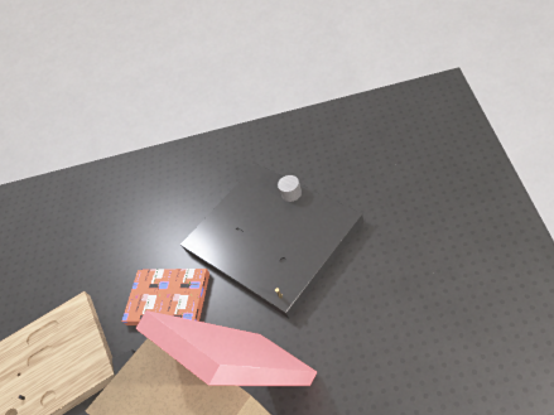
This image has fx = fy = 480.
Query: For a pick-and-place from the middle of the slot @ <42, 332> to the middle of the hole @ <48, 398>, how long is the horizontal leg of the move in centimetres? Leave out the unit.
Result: 11
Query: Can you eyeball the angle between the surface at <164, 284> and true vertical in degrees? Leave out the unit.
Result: 90
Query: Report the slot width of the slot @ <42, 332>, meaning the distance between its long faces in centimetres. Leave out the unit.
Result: 2
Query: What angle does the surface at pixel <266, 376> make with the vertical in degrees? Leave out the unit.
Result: 0
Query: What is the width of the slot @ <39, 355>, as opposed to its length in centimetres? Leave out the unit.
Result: 2
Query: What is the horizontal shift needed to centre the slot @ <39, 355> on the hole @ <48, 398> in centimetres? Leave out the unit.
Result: 7
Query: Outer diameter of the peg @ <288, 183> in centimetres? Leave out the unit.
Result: 3
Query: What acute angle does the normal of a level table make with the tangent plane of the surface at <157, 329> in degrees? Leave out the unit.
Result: 72
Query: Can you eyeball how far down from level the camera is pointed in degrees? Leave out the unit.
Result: 50
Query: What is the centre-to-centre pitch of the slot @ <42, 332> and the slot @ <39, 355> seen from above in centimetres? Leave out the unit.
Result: 4
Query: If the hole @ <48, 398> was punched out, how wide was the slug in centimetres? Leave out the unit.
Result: 2
